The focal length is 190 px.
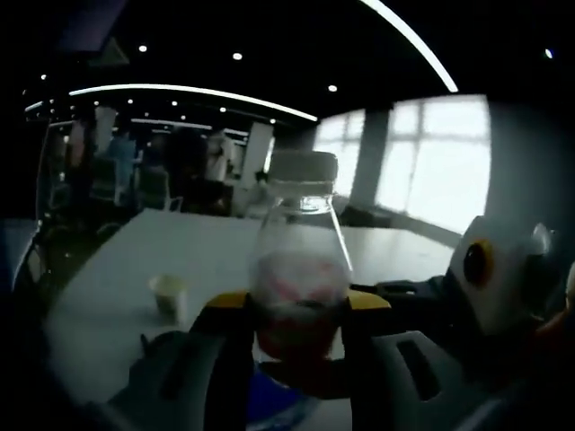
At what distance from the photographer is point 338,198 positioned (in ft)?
9.057

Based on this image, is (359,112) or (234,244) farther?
(359,112)

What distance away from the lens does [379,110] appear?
9.076ft

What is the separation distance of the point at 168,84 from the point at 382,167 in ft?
14.420

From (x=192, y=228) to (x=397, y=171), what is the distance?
2677 mm

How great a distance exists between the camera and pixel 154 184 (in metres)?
1.805

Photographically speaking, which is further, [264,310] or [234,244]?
[234,244]

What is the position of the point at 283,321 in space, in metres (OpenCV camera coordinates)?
(-0.006, 0.054, 0.082)

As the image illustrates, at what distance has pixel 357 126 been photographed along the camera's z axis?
3292mm

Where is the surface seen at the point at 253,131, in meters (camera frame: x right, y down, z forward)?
(-1.249, -2.392, 5.326)

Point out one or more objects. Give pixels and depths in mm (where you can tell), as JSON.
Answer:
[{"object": "small pale cup", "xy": [169, 295], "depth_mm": 252}, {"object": "clear plastic bottle", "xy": [300, 269]}, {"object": "white table", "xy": [197, 243], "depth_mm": 647}]

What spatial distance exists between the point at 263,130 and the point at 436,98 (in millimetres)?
4793

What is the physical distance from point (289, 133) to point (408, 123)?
13.612 feet

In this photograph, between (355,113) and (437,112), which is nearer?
(437,112)

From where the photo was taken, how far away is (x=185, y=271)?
17.95 inches

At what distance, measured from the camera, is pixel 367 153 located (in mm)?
3028

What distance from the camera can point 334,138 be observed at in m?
3.907

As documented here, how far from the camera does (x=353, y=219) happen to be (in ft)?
8.384
